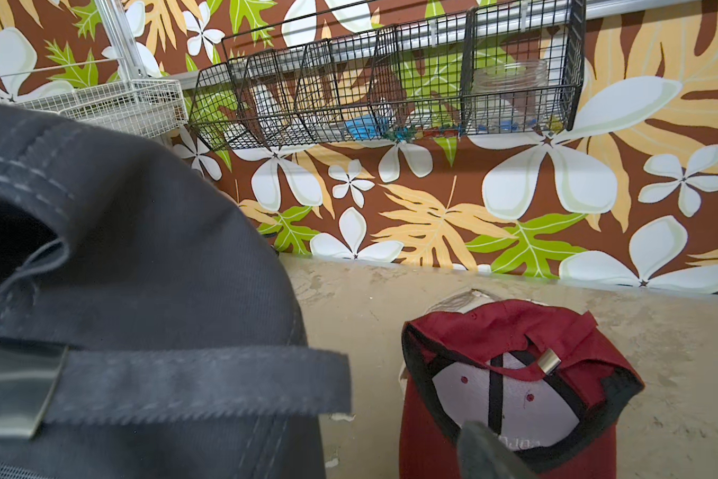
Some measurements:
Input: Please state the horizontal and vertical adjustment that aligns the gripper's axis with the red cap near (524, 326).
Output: 8.9 in right / 6.6 in down
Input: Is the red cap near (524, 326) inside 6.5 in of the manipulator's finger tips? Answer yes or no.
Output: No
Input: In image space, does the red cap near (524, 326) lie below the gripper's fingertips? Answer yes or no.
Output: No
